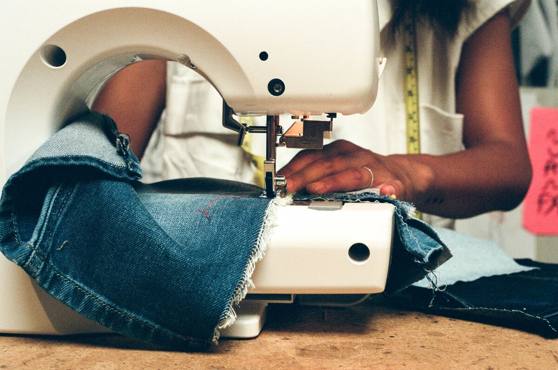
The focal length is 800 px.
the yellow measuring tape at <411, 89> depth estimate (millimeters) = 1059
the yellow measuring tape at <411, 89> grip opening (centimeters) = 1.8
